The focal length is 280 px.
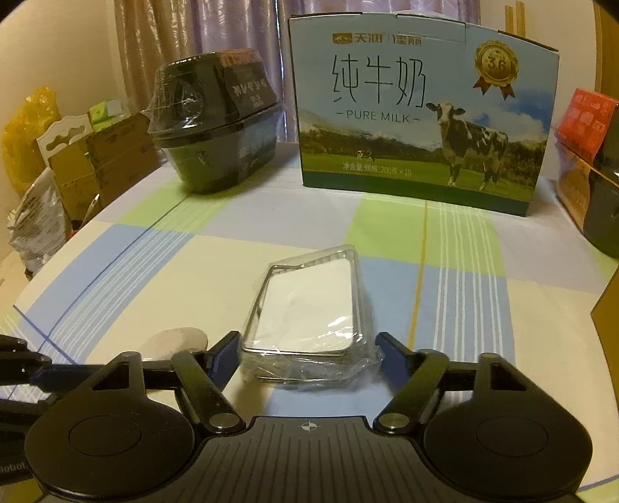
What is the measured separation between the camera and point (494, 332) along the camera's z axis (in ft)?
0.539

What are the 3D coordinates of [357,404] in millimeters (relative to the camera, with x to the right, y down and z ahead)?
(27, 74, 143)

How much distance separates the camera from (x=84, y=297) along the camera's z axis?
217 mm

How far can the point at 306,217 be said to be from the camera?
28.2 centimetres

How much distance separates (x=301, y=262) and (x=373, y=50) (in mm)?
214

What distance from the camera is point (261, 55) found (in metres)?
0.990

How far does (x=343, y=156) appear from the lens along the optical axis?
0.961 feet

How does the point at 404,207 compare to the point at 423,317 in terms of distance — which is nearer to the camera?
the point at 423,317

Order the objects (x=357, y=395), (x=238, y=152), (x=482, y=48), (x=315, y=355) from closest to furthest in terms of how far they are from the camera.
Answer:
(x=315, y=355), (x=357, y=395), (x=482, y=48), (x=238, y=152)

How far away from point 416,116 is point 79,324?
36.6 centimetres

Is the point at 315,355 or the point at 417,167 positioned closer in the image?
the point at 315,355

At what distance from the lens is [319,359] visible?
11.9 centimetres

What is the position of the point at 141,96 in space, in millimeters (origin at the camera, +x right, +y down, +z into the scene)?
(-969, -987, 1257)

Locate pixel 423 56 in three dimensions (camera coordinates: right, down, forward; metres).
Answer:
(0.105, -0.192, 0.197)

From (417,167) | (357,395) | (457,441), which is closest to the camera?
(457,441)

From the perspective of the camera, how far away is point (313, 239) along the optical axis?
0.255 meters

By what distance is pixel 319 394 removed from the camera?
0.149 m

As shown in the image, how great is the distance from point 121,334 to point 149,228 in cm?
15.1

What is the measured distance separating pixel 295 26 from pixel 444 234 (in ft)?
0.817

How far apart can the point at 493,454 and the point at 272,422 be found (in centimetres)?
4.8

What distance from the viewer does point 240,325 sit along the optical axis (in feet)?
0.621

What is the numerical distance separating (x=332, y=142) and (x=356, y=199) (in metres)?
0.066

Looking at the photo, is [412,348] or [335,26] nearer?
[412,348]
